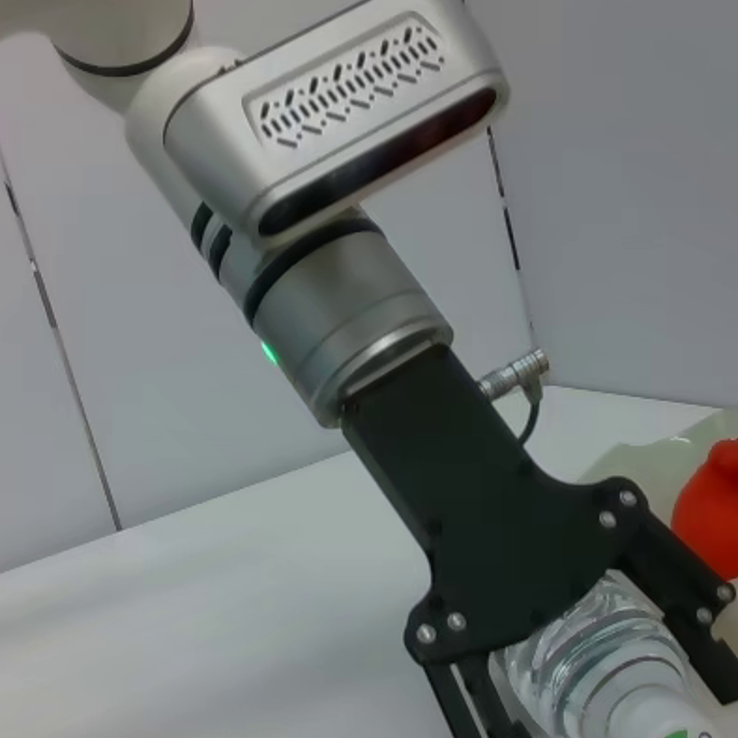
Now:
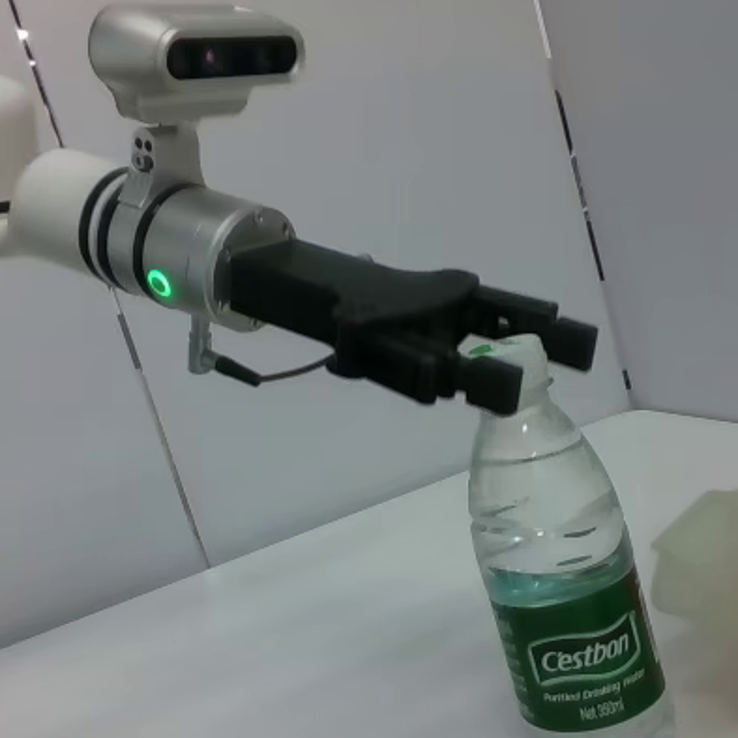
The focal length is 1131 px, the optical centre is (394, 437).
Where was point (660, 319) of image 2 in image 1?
[569, 296]
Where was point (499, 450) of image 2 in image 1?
hidden
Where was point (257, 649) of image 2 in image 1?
[174, 600]
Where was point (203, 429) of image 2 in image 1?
[118, 390]
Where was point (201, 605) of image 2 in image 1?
[114, 563]
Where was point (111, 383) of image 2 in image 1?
[25, 339]
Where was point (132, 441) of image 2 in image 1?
[44, 399]
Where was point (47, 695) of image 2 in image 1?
out of view
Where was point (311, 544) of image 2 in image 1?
[226, 506]
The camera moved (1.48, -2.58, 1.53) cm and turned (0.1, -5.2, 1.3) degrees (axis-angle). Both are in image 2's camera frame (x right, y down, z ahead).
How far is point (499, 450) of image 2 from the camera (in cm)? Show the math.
Same point in image 1: hidden, so can't triangulate
Estimated depth ≈ 44.1 cm
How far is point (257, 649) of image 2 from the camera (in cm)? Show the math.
Same point in image 1: (174, 600)
Lens distortion: small
With the camera's turn undone = (174, 600) rotated by (-0.1, 5.2, -1.3) degrees = (283, 604)
Shift in y = 604 - 649 = -45 px
Pixels from centre = 604 - 437 = 167 px
Depth = (focal length · move down - pixels from centre · move ahead) / shift = (1131 · (-2.58) - 167 · 1.53) / (-45) = (-2917.98 - 255.51) / (-45) = -3173.49 / (-45) = 70.5 cm
